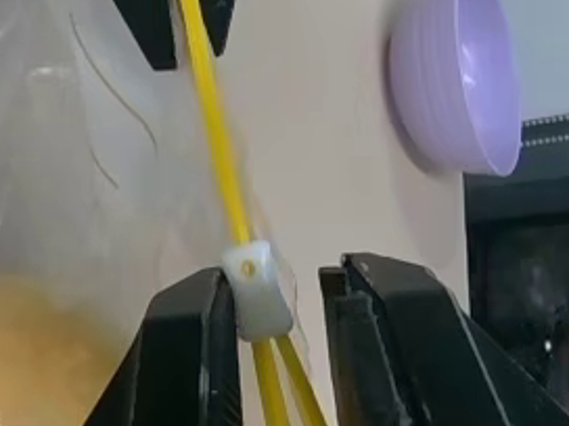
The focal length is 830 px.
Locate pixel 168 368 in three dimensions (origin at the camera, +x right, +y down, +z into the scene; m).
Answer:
(-0.011, 0.014, 0.074)

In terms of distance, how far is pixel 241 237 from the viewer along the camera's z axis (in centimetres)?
10.0

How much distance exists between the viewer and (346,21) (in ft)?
1.462

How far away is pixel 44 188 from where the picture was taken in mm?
225

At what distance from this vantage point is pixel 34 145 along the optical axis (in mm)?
223

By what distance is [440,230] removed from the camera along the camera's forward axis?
0.538 m

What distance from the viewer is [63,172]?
0.231 metres

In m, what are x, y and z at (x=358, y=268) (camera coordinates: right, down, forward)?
(0.008, 0.006, 0.092)

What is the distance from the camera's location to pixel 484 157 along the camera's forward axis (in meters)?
0.467

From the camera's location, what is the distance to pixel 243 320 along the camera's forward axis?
96mm

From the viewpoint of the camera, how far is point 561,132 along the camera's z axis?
2.382 ft

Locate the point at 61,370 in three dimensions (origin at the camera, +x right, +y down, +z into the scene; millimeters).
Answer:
(-44, 32, 160)
